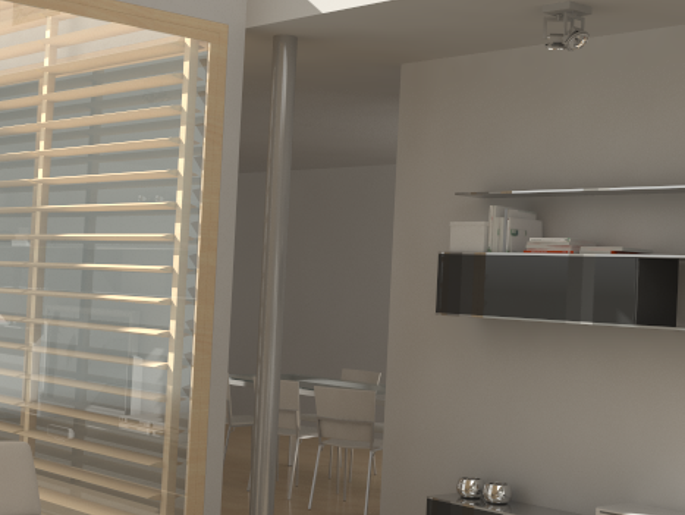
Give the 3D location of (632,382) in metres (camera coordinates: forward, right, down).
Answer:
(5.85, 1.31, 0.56)

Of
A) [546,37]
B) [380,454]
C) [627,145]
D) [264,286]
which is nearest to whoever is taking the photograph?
[546,37]

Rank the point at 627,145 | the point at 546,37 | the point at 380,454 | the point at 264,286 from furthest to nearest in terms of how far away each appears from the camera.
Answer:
the point at 380,454 > the point at 264,286 > the point at 627,145 > the point at 546,37

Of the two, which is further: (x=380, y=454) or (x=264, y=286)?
(x=380, y=454)

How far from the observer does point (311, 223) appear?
13.6 meters

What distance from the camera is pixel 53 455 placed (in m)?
5.71

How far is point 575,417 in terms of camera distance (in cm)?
608

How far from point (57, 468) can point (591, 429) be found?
2420 mm

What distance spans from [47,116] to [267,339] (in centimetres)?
156

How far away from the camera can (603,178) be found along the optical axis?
6.04 m

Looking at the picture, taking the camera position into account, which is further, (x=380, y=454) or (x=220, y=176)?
(x=380, y=454)

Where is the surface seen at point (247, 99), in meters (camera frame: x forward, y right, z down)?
(8.76, -0.64, -1.06)

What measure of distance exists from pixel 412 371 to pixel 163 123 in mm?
1924

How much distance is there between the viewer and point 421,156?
6954mm

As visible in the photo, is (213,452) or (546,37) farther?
(213,452)

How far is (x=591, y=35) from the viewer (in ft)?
20.0

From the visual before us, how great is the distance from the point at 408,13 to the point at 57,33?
1.54 metres

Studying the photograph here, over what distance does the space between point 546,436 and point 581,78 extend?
5.64 ft

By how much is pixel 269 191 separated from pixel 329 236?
6.91m

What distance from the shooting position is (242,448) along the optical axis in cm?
1164

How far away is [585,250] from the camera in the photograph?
575 centimetres

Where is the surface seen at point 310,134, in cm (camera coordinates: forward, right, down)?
(1056, -26, -100)

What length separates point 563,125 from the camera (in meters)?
6.23
